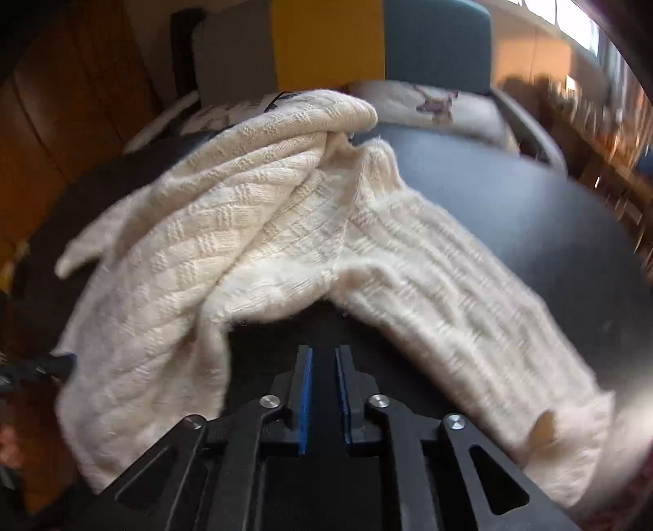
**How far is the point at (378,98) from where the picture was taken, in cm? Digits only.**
55.1

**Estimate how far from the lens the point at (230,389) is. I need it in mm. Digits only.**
162

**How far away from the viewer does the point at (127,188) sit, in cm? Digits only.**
37.6

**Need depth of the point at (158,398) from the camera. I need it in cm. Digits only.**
14.1

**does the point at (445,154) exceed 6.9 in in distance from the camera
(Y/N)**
Y

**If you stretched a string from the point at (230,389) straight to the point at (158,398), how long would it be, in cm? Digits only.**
5.8

